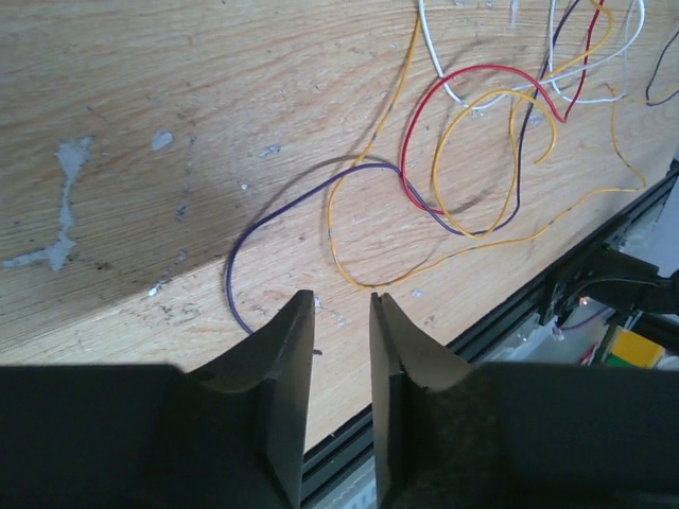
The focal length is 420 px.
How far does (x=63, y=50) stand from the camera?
10.2 centimetres

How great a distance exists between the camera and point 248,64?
13.4 centimetres

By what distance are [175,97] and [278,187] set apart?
0.050m

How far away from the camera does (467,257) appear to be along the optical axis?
29.3cm

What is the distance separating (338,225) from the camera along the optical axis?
0.635 feet

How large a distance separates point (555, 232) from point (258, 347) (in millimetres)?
376

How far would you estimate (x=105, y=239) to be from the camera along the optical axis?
12.7 cm

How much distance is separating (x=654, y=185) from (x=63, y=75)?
0.689 meters

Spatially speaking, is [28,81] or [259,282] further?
[259,282]

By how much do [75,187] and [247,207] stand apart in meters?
0.057

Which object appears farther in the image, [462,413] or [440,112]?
[440,112]

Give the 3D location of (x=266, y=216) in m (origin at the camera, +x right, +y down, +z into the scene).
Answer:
(-0.029, -0.015, 0.164)

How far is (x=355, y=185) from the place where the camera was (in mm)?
189

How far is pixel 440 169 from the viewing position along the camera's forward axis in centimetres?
22.7

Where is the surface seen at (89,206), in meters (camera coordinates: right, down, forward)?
(-0.073, -0.014, 0.120)

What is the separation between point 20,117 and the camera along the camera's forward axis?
0.102 metres

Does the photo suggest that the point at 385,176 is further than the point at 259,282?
Yes
